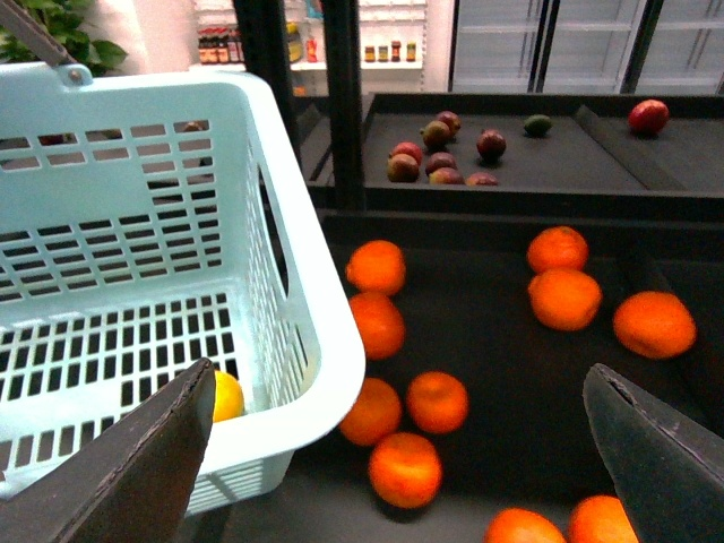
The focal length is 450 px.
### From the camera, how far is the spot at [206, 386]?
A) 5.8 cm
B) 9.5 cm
B

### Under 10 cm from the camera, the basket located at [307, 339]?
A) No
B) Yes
A

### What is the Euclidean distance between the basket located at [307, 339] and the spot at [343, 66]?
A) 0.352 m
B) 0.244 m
A

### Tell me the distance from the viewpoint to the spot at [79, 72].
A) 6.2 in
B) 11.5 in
B

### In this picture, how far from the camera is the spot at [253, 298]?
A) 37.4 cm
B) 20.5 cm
A

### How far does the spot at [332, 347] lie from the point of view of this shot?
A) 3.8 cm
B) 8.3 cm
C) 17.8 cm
C

